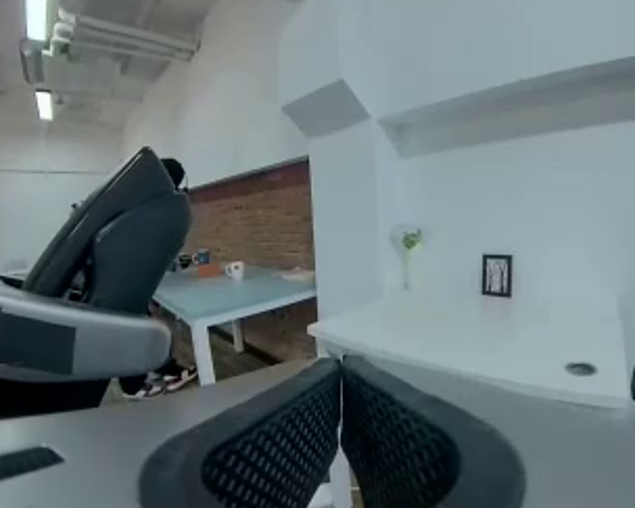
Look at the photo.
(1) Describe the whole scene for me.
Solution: The view is of an indoor space with white walls, a section of exposed brick and ceiling lights at the upper left. A white desk on the right holds a framed picture and a bit of greenery, while a table further back has a white mug and other items on it. Large grey and black equipment fills the left side, and two dark gripper fingers reach in from the bottom.
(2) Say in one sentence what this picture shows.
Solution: A gripper's two dark, mesh-patterned fingers point into a white room with a white desk, a table by a brick wall, and a large grey and black piece of equipment on the left.
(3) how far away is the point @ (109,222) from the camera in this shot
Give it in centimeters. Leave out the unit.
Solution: 15.1
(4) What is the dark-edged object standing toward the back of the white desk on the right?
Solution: A small picture frame
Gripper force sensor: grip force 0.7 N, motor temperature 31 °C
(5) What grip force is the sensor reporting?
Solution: 0.7 N
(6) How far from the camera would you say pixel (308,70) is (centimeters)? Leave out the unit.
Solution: 116.2
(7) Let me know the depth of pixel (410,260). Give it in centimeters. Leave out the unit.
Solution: 123.0
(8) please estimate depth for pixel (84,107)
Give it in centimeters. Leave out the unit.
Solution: 408.0
